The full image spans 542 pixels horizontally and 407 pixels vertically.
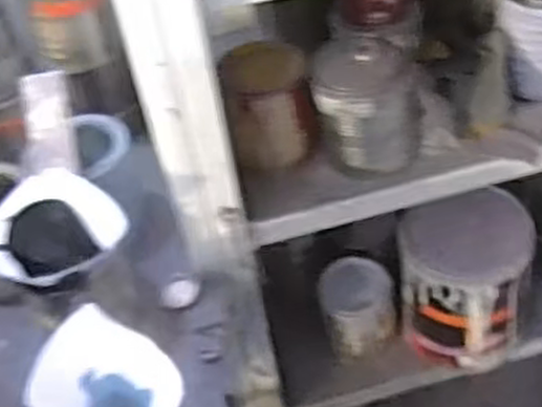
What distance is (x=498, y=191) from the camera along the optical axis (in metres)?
1.011

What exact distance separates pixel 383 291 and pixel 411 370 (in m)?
0.144

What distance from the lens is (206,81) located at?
67.2 cm

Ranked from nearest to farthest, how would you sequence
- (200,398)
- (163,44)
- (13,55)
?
(163,44) < (200,398) < (13,55)

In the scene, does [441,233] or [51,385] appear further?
[441,233]

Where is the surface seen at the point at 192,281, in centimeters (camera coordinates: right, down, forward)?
(-8.0, 7.9, 83.5)

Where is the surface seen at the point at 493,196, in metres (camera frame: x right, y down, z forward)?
(0.286, -0.009, 1.012)

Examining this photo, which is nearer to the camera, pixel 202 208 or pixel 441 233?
pixel 202 208

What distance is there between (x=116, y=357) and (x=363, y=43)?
370 mm

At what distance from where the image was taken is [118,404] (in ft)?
2.241

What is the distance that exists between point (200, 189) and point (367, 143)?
0.591 feet

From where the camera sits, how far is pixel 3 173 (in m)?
0.864

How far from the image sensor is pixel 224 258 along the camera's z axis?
32.33 inches

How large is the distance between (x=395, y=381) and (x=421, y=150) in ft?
1.399

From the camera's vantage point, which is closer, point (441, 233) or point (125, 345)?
point (125, 345)

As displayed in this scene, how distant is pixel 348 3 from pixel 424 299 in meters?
0.381

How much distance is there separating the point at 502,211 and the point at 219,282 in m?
0.392

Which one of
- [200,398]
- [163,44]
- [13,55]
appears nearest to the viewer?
[163,44]

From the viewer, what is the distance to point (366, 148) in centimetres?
81.6

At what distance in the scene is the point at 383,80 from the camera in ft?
2.562

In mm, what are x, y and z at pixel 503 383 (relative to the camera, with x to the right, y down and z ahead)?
(447, 342, 1542)

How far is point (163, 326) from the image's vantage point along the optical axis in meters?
0.799

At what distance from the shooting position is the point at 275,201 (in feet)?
2.892
